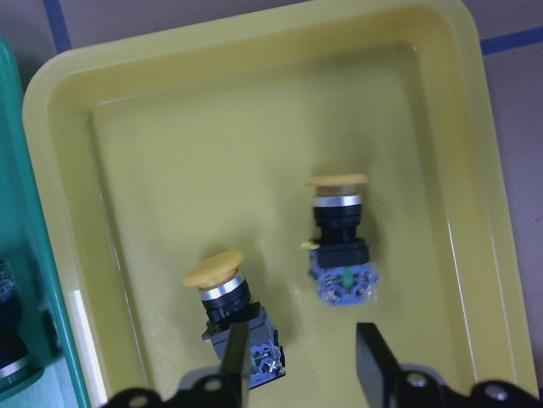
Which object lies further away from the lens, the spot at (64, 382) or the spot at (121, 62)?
the spot at (64, 382)

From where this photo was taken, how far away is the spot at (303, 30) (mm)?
227 mm, roughly.

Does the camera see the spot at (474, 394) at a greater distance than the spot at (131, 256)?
No.

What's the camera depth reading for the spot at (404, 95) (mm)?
Looks like 255 mm.

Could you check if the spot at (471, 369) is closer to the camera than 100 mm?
No.

